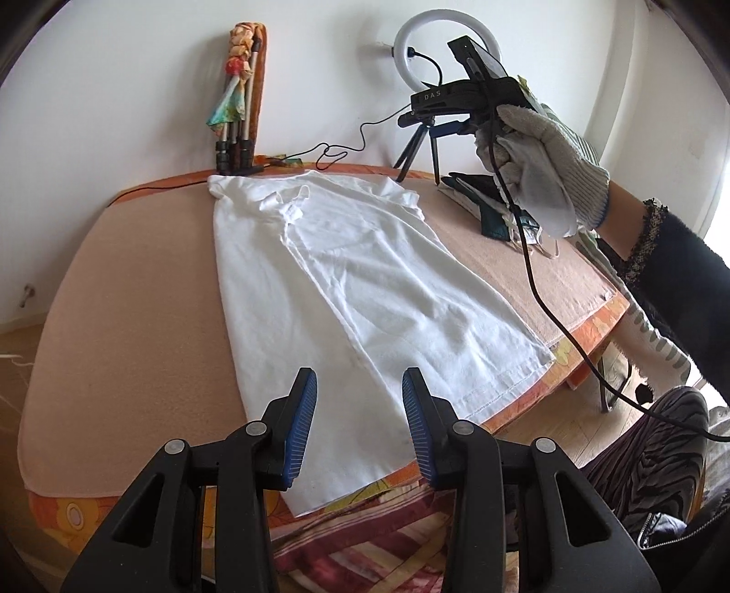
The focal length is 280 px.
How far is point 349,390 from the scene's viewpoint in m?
0.21

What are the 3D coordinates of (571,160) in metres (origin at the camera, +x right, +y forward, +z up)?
(0.193, 0.177, 0.130)

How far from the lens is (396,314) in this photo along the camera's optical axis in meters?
0.28

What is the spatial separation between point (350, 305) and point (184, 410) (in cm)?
18.6

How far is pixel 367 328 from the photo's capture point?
0.874ft

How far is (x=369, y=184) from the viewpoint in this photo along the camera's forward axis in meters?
0.56

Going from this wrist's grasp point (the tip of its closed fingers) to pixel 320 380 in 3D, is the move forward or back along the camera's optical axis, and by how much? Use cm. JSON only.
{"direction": "forward", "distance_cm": 8.6}

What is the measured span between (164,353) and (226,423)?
9.3cm

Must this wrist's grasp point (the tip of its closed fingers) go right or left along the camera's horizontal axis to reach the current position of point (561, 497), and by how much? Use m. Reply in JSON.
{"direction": "right", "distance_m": 0.051}

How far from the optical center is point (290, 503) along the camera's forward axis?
0.14 meters

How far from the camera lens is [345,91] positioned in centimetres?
52.8

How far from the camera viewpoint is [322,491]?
0.15 meters

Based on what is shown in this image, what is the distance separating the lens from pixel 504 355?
274mm

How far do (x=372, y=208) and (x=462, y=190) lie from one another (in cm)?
25.2

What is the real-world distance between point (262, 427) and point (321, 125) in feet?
2.25

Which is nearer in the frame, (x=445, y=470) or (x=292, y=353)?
(x=445, y=470)

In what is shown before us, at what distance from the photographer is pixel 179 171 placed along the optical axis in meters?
0.50

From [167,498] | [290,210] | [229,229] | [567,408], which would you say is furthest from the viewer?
[567,408]

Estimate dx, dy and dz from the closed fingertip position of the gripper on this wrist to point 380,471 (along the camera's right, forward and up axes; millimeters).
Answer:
(15, 40, -83)

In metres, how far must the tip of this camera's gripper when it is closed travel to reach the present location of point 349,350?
0.11

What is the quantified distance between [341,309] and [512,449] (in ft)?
0.74

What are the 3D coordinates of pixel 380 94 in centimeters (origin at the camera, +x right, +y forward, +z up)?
(5.0, 56.1, 52.1)

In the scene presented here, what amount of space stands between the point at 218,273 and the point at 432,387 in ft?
0.81

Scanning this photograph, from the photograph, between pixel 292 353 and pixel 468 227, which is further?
pixel 468 227

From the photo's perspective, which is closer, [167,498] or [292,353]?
[167,498]

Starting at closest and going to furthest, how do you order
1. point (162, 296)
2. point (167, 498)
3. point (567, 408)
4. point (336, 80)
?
point (167, 498) < point (162, 296) < point (336, 80) < point (567, 408)

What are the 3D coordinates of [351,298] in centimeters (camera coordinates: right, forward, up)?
(-0.9, 29.3, 0.4)
